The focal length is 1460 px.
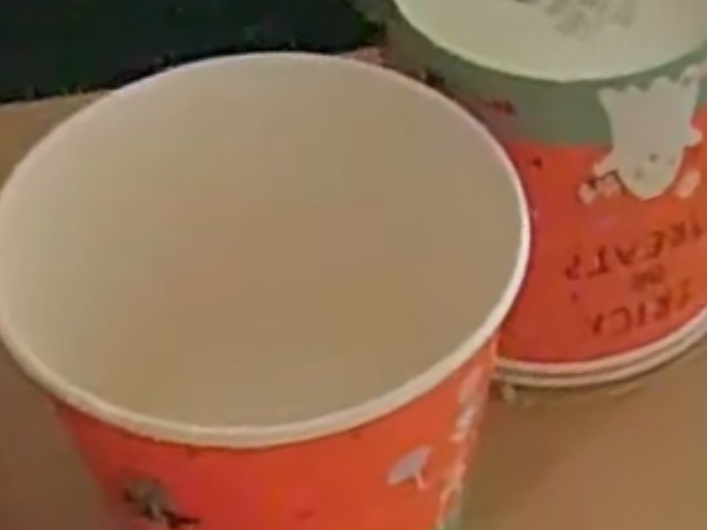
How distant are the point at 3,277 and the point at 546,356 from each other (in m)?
0.21

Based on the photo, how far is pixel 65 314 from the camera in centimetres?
44.2

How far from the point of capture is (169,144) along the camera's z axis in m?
0.48

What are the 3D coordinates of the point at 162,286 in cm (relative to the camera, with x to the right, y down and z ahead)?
(-5.8, 0.7, 45.7)

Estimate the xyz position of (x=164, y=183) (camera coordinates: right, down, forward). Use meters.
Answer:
(-0.059, -0.026, 0.470)

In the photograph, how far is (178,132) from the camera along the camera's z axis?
0.48 meters

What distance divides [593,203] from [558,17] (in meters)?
0.07

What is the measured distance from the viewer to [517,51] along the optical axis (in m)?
0.50

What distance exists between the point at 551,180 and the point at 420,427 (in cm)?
11.4

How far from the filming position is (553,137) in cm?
49.8

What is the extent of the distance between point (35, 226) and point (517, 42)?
0.571 ft

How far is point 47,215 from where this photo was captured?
1.491ft

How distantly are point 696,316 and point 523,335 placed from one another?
82 mm

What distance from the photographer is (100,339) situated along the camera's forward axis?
44.2 cm

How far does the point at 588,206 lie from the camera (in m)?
0.51

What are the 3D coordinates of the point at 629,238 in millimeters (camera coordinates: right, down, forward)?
(102, -10, 528)

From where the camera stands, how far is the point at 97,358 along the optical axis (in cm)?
43.8
